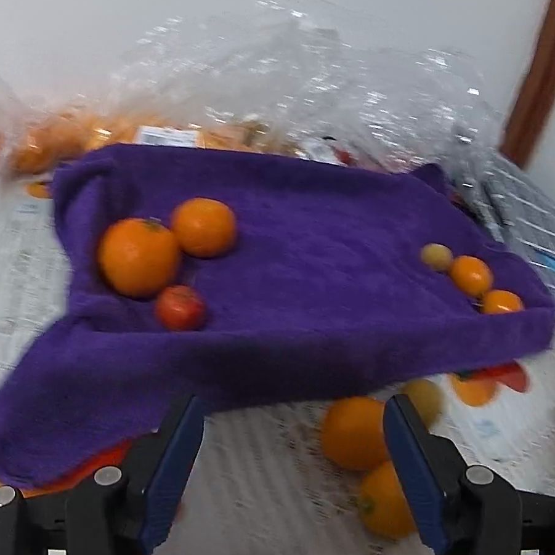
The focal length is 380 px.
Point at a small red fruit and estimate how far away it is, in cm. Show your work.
Pixel: (181, 309)
Endpoints: (154, 307), (204, 307)
Size in pixels = 204 - 154 = 50 px
Physical size ~ 2.5 cm
Depth = focal length * physical size / size in pixels = 380 * 2.5 / 50 = 19.0 cm
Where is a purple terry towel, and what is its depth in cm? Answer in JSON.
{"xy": [324, 301], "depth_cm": 23.6}
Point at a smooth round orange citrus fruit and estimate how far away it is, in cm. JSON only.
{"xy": [137, 251], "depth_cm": 17.4}
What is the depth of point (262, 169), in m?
0.315
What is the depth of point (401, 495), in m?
0.123
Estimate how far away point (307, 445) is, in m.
0.161
